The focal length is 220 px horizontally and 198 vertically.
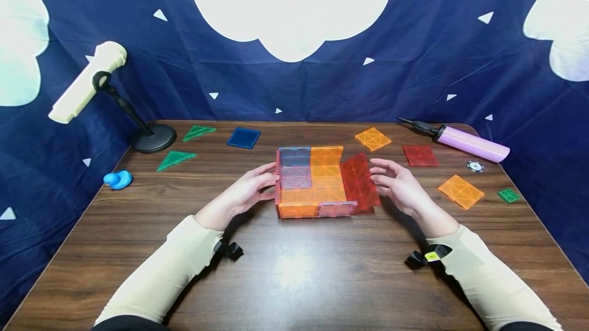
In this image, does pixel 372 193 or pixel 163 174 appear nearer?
pixel 372 193

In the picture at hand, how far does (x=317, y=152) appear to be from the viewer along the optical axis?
0.51 m

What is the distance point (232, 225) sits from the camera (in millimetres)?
461

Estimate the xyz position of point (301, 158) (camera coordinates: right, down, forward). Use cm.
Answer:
(-0.1, -1.7, 53.3)

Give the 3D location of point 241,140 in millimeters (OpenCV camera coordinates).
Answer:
(-174, -76, 614)

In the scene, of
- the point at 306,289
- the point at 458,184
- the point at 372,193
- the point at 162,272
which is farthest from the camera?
the point at 458,184

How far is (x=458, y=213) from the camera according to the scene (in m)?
0.49

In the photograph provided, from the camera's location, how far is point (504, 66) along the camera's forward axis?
0.52 metres

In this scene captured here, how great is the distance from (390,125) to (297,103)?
0.30m

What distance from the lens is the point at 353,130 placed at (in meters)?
0.65

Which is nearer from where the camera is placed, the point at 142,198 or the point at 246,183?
the point at 246,183

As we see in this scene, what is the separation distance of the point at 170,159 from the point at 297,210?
38.3cm

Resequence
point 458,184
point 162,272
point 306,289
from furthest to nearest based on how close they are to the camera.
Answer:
1. point 458,184
2. point 306,289
3. point 162,272

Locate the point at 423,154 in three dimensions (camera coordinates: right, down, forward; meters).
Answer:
(0.332, -0.030, 0.591)

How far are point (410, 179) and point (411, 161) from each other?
0.636 feet

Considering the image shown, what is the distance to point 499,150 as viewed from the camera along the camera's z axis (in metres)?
0.55

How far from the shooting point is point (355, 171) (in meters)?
0.52

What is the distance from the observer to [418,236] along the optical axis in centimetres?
44.9

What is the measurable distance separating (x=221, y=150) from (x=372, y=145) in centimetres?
42.1

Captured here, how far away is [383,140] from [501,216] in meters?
0.33

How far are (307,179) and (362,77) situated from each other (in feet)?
1.02

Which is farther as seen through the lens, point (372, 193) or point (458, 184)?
point (458, 184)

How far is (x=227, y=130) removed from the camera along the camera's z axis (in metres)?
0.64
